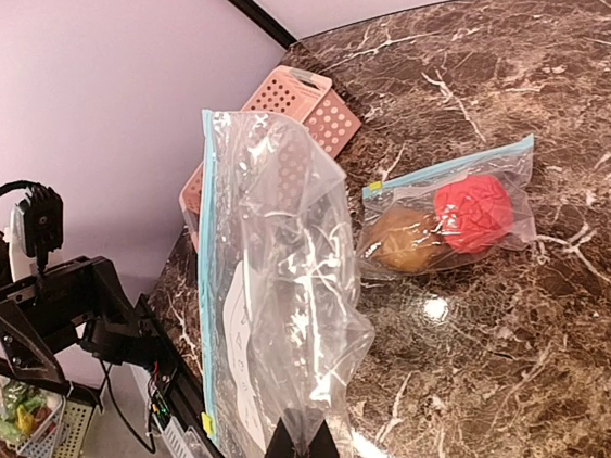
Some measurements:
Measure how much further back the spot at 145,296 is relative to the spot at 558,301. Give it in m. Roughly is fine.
Approx. 0.55 meters
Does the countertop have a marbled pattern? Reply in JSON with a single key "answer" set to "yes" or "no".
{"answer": "yes"}
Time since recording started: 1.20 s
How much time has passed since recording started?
1.20 s have passed since recording started.
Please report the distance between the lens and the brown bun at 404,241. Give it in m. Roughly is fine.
Approx. 0.30 meters
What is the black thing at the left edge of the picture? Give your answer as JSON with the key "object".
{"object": "robot arm"}
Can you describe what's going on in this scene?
A clear zip bag with a light blue seal is in front of the gripper, above a brown marbled surface. Another zip bag holding a round brown item and a bright red-pink item lies on the surface, and there is a pink perforated container toward the back. Part of a black robot arm with cables shows on the left.
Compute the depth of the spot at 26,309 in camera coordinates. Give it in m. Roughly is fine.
Approx. 0.24 meters
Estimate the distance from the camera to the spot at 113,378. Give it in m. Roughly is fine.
Approx. 0.73 meters
